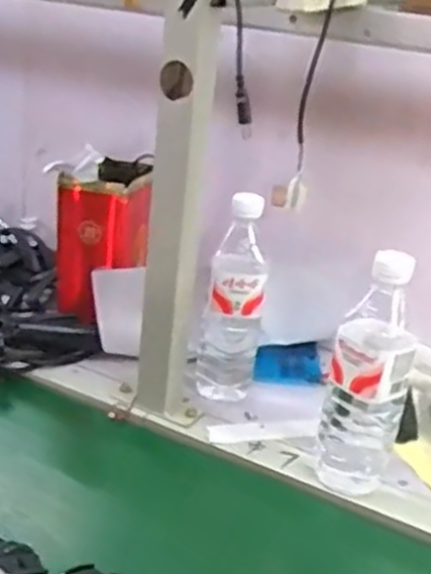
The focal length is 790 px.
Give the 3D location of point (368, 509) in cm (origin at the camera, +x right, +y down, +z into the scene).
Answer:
(14.0, 20.5, 72.9)

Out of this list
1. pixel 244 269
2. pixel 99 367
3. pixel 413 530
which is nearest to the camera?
pixel 413 530

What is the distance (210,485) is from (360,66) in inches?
19.48

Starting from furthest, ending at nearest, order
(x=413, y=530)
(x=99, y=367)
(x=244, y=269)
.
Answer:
(x=99, y=367), (x=244, y=269), (x=413, y=530)

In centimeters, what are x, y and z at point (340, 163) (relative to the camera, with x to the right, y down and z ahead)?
(14.5, -14.3, 95.1)

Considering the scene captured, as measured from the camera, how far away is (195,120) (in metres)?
0.715

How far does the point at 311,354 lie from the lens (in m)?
1.005

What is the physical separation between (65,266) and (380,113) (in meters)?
0.411

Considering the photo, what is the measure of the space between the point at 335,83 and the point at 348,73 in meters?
0.018

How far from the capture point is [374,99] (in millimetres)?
924

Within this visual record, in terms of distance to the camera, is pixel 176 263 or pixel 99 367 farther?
pixel 99 367

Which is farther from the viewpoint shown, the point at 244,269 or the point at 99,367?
the point at 99,367

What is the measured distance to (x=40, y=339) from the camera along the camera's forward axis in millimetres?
921

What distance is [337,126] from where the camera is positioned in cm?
93.4

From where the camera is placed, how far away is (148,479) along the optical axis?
0.871 meters

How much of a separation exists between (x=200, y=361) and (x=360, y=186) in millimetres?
286

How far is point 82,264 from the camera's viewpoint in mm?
939

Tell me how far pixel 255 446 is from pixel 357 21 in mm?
471

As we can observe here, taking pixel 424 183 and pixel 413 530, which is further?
pixel 424 183

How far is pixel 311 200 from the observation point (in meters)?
0.963

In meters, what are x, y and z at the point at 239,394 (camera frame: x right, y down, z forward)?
(0.027, 0.123, 0.900)

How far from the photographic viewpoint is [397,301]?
0.689 metres

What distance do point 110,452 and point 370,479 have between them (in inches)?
11.29
